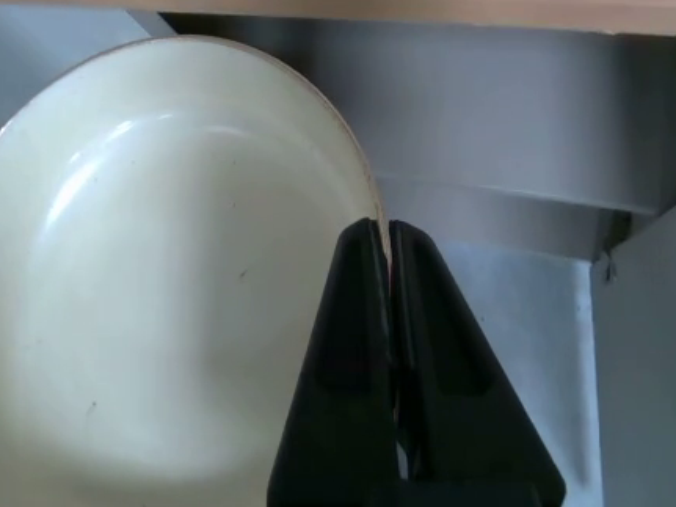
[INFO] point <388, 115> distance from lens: 576 mm
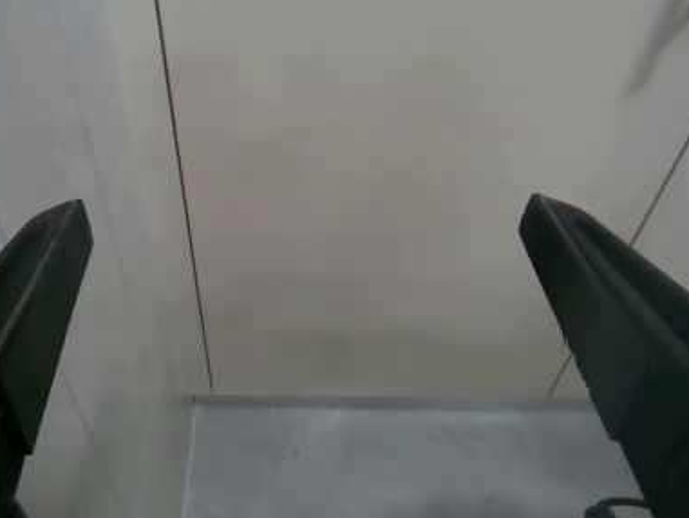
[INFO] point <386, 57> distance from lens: 390 mm
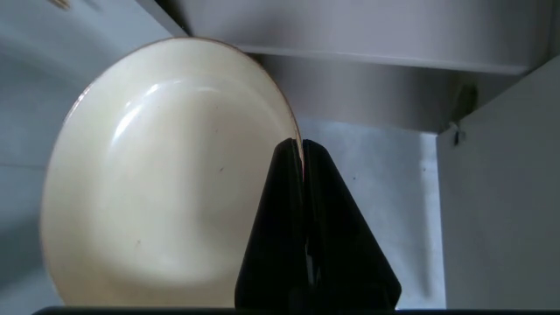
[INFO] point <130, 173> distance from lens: 179 mm
